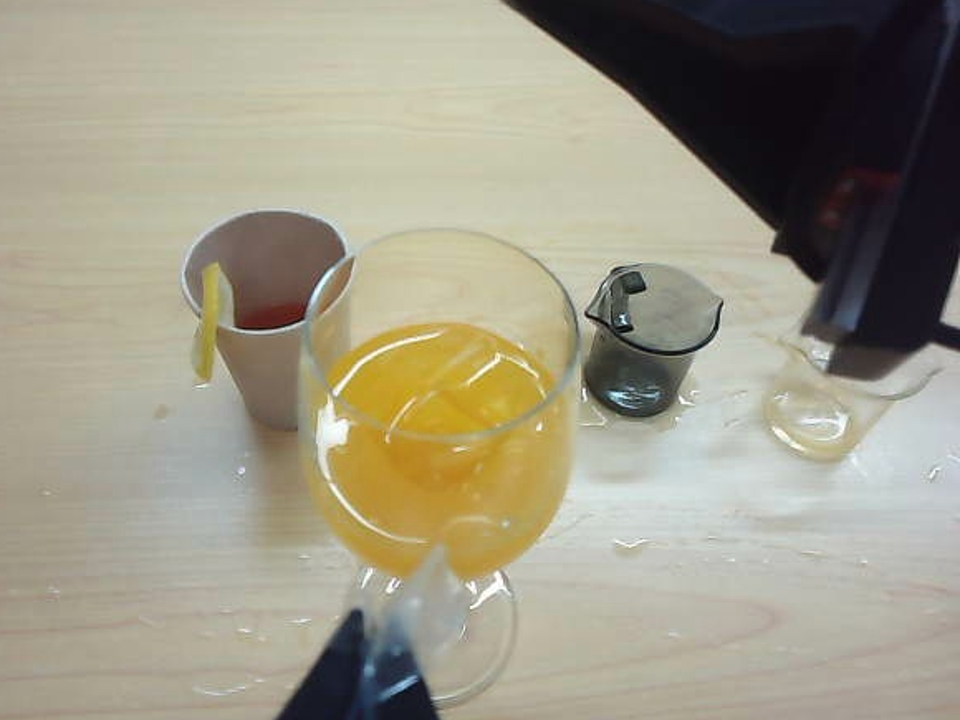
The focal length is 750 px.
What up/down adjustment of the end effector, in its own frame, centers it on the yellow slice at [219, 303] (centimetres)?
It's 5.6 cm down.
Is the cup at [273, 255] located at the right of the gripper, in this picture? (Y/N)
N
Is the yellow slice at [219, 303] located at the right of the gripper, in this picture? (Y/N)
N
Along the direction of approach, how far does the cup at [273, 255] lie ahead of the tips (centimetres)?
Around 27.4 cm forward.
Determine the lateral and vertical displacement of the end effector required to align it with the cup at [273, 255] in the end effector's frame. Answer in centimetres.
Move 7.6 cm left and 6.2 cm down.
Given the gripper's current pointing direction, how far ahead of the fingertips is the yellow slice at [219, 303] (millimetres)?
Looks like 208 mm.
